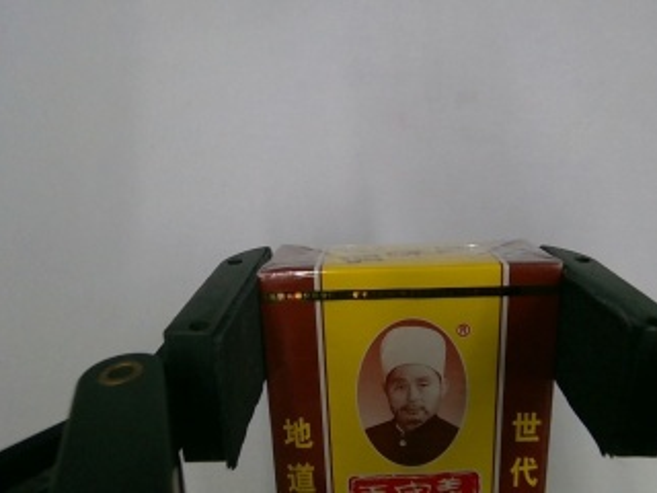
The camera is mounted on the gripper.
Question: Say whether the spot at pixel (573,173) is located less than 0.4 metres from the camera that shot this. Yes or no?
Answer: yes

Question: Which is closer: the spot at pixel (610,358), the spot at pixel (563,183)?
Answer: spot at pixel (610,358)

Question: What's the distance from my viewpoint to the spot at pixel (175,251)? (Unit: meters)
Answer: 0.155

Question: Okay, the spot at pixel (25,235) versus the spot at pixel (530,21): which one's closer to the camera?
Answer: spot at pixel (25,235)

Question: Please determine how far apart the spot at pixel (317,294) and the spot at pixel (25,235) are. (Unit: meters)
Answer: 0.119

Question: Estimate the true distance between the spot at pixel (610,358) and the spot at pixel (530,21). (Unit: meters)
Answer: 0.170

Question: In this picture, how far from the camera is the spot at pixel (317,294)? (Unit: meters)
Answer: 0.083

